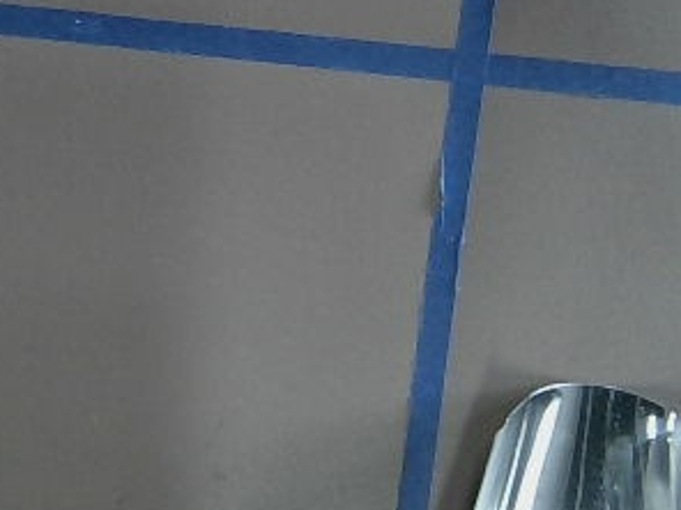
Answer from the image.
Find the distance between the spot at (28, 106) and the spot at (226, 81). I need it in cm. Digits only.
6.3
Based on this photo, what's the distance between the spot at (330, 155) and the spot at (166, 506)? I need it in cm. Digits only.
12.5
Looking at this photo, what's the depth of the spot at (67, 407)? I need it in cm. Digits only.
33.6
